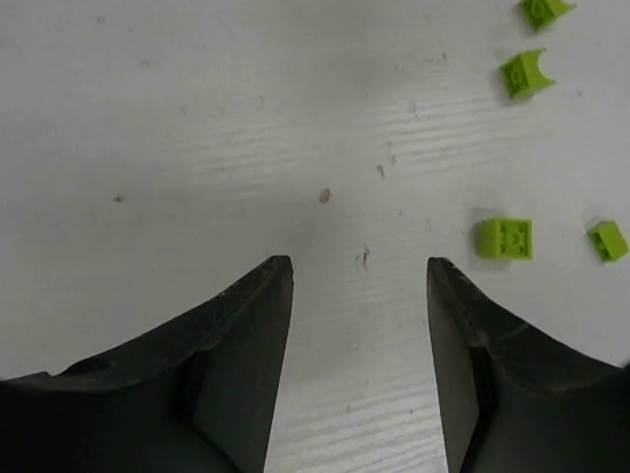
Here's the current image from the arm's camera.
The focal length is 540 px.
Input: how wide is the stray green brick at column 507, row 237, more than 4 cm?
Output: No.
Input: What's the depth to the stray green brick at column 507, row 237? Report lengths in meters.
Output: Roughly 0.208 m.
